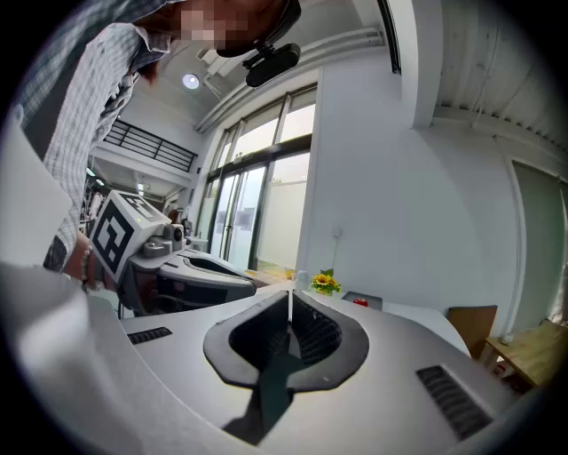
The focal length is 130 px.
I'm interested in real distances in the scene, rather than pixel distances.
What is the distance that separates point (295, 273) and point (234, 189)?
2.28m

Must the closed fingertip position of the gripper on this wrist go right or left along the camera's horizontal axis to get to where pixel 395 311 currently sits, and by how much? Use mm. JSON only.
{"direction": "right", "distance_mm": 668}

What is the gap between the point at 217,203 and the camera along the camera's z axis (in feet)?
10.27

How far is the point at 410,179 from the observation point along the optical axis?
871 millimetres

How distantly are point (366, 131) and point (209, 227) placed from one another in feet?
11.80

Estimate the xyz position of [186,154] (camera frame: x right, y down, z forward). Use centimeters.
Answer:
(-382.4, -269.8, 401.2)

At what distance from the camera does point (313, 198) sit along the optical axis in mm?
1365

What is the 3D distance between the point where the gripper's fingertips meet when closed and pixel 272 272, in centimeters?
195.4

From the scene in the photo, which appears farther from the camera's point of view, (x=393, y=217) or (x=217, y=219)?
(x=217, y=219)

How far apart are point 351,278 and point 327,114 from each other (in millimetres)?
1942

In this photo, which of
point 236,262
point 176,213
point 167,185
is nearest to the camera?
point 236,262

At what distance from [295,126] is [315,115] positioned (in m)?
0.77

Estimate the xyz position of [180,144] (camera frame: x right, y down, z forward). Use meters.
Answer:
(-4.018, -3.037, 3.768)

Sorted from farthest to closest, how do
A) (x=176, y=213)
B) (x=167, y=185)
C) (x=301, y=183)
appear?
(x=167, y=185) → (x=176, y=213) → (x=301, y=183)

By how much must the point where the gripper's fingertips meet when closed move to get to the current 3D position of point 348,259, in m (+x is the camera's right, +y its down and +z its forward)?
(0.528, 0.244, 0.980)

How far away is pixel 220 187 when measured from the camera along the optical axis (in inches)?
125.04

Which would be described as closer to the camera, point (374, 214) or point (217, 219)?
point (374, 214)

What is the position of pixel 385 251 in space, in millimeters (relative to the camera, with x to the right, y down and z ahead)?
(781, 204, 928)

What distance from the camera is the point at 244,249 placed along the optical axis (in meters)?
2.29

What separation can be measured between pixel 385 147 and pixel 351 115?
636 mm

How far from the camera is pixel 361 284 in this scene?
0.98 meters

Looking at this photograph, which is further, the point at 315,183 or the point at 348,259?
the point at 315,183

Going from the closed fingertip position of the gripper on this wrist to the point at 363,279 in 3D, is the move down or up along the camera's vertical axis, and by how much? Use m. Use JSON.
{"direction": "down", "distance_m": 0.394}

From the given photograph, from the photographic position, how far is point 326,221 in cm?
125.3

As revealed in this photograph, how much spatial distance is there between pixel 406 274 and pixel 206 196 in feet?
15.18

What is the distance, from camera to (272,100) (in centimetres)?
279.4

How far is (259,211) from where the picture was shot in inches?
86.08
